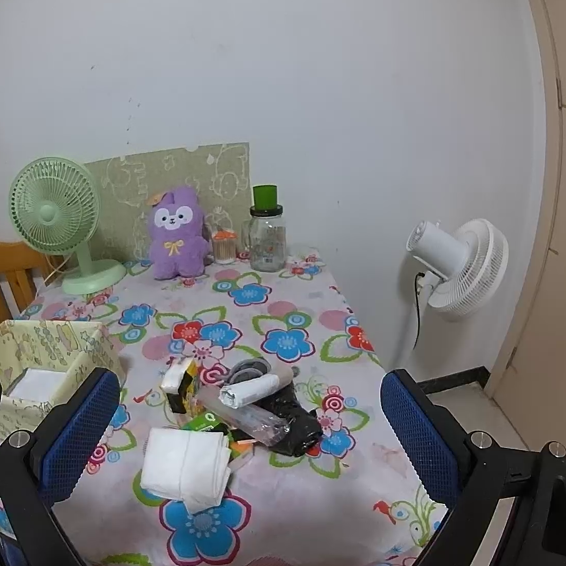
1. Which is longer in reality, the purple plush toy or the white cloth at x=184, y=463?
The purple plush toy.
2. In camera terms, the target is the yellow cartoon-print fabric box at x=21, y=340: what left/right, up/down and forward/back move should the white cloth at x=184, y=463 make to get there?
Left: 287 millimeters; up: 75 millimeters; forward: 135 millimeters.
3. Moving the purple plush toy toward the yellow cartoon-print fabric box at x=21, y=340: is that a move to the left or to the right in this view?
Left.
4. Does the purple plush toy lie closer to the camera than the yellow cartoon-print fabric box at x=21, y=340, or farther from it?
Farther.
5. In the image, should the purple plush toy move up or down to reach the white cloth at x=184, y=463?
Down.
